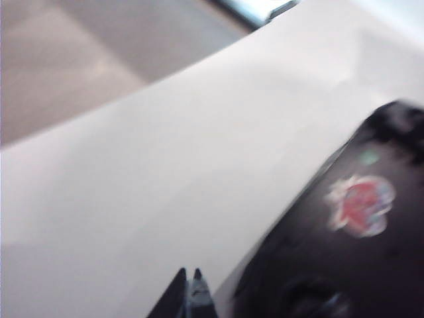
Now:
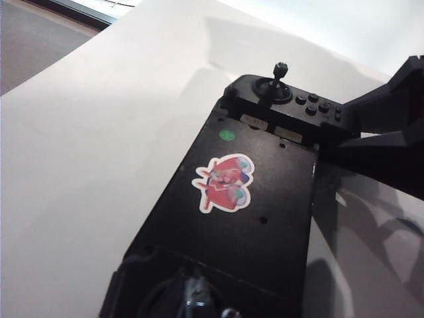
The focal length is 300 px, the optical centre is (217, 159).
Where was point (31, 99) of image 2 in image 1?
[200, 81]
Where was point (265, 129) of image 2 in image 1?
[412, 160]
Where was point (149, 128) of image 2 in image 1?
[290, 129]
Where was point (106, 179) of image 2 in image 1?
[249, 167]
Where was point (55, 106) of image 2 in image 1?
[217, 91]
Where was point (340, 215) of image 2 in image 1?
out of view
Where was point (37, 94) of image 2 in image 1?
[205, 77]
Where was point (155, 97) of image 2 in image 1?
[300, 101]
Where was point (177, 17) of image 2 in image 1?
[331, 25]
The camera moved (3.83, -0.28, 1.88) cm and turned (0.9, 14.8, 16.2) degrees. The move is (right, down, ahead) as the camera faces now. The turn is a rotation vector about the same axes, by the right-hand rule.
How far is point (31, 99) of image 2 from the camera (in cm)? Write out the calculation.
Match in image 1: (200, 81)
Lens distortion: small
Corrected for the turn = (200, 81) rotated by (-0.9, -14.8, -16.2) degrees = (98, 101)
Parallax in x = 98 - 31 = 67 px
Pixels from centre = 98 - 217 = -119 px
Depth = (focal length * move right - pixels from centre * move ahead) / parallax = (300 * 3.83 - (-119) * 1.88) / 67 = (1149 - (-223.72)) / 67 = 1372.72 / 67 = 20.5 cm
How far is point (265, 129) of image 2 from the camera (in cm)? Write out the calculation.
Match in image 1: (412, 160)
Lens distortion: small
Corrected for the turn = (412, 160) rotated by (-0.9, -14.8, -16.2) degrees = (311, 126)
Parallax in x = 311 - 265 = 46 px
Pixels from centre = 311 - 217 = 94 px
Depth = (focal length * move right - pixels from centre * move ahead) / parallax = (300 * 3.83 - 94 * 1.88) / 46 = (1149 - 176.72) / 46 = 972.28 / 46 = 21.1 cm
